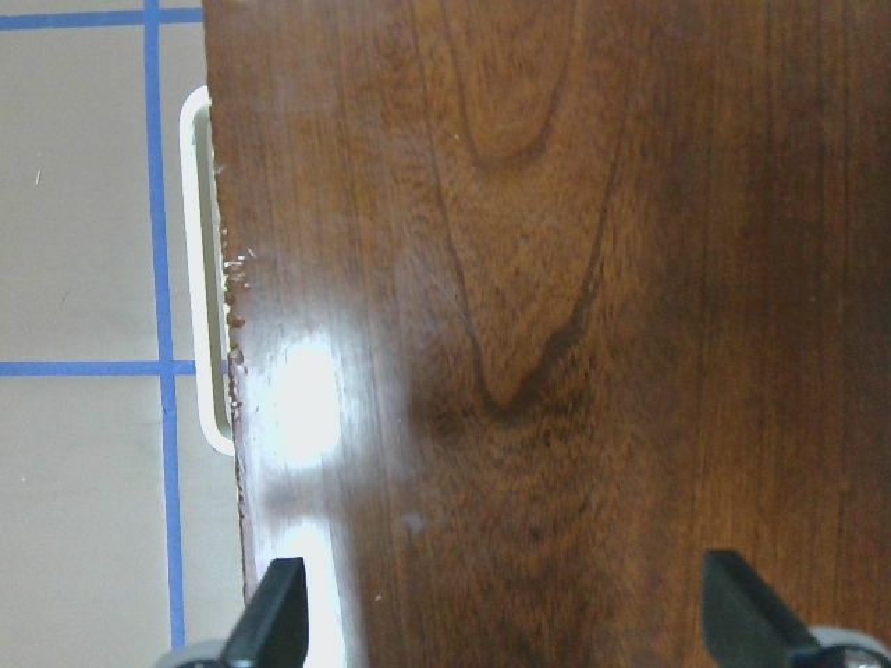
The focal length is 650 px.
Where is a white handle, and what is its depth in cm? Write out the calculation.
Pixel: (196, 153)
Edges: (192, 91), (216, 448)
Apparent size = √((216 − 192)² + (448 − 91)²) = 358 px
True size ≈ 16.0 cm
Depth = focal length × true size / apparent size = 650 × 16.0 / 358 = 29.1 cm
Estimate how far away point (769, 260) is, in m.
0.23
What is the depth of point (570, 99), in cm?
22.6
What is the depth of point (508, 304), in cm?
23.1
